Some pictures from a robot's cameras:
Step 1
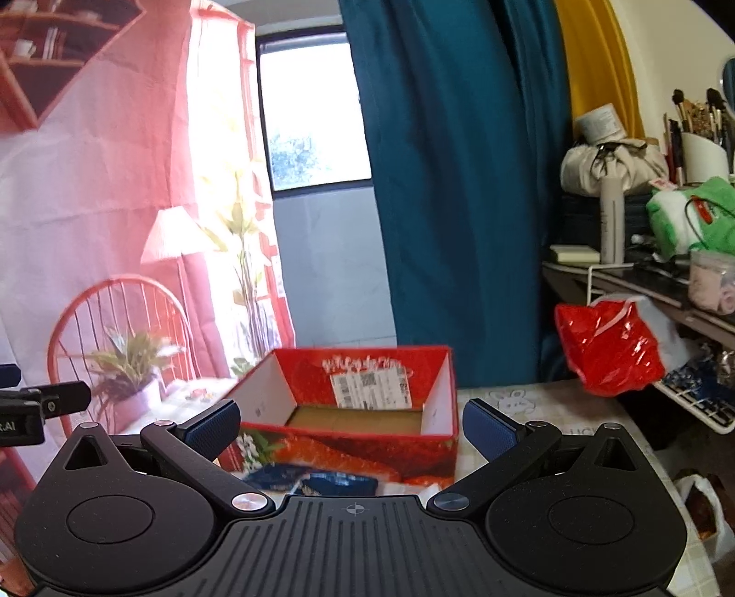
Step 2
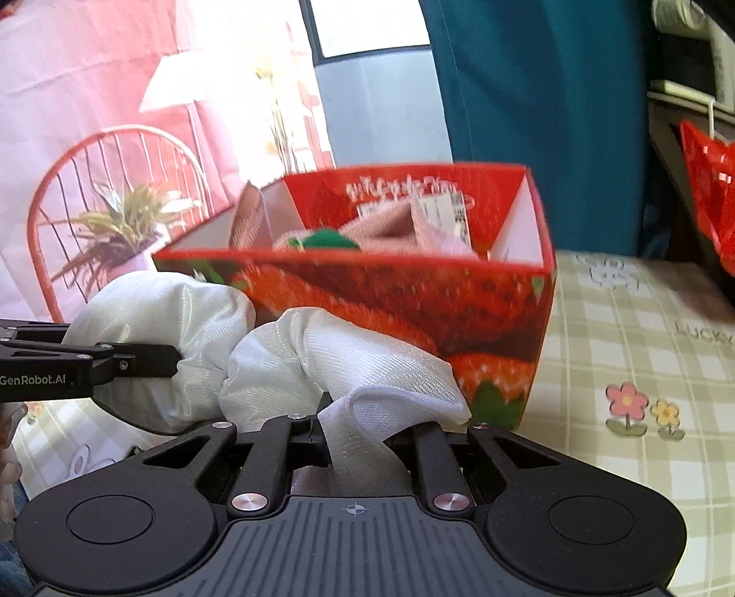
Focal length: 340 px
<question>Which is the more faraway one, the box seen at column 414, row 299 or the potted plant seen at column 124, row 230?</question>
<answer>the potted plant</answer>
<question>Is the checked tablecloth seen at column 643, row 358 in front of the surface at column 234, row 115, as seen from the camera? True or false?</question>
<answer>true</answer>
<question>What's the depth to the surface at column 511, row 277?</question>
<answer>approx. 15 cm</answer>
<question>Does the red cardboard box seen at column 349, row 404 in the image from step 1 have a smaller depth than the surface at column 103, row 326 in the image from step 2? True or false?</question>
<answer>false</answer>
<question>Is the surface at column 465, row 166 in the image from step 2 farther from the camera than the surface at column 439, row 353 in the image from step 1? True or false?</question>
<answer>false</answer>
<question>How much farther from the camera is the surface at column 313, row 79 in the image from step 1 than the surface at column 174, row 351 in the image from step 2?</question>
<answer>173 cm</answer>
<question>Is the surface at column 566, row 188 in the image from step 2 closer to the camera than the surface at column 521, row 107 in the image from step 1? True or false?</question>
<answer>true</answer>
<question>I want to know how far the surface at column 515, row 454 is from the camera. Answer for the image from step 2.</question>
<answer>approx. 7 cm</answer>
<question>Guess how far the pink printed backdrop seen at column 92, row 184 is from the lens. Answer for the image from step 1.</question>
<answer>approx. 50 cm</answer>
